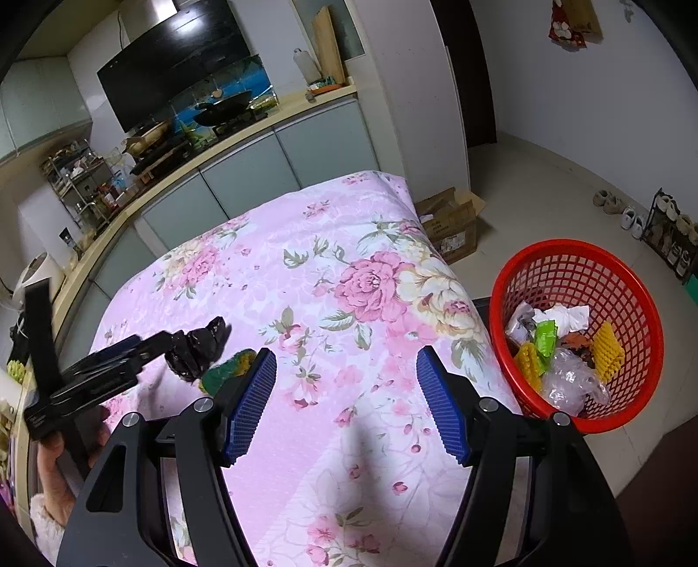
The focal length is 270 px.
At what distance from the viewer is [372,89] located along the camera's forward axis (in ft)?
2.604

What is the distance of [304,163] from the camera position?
1094 millimetres

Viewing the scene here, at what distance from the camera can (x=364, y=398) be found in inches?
7.17

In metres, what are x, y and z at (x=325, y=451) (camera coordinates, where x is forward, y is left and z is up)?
(0.162, 0.015, -0.116)

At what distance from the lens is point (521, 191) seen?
1.316 m

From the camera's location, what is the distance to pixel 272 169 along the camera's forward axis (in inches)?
41.96

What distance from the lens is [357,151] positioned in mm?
1125

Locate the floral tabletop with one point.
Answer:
(305, 271)

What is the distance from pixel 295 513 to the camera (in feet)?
0.437

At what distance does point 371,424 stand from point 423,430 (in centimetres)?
3.6

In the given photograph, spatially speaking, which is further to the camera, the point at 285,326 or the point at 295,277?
the point at 295,277

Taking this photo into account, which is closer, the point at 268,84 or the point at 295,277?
the point at 295,277

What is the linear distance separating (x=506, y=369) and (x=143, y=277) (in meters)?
0.609

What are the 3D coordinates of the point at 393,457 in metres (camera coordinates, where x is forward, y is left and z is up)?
(0.145, -0.030, -0.110)

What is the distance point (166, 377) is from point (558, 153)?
237.0 cm

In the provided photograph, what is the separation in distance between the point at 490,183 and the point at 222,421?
1.810 metres

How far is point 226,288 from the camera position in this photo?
1.081 ft

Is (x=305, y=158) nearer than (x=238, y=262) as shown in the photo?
No
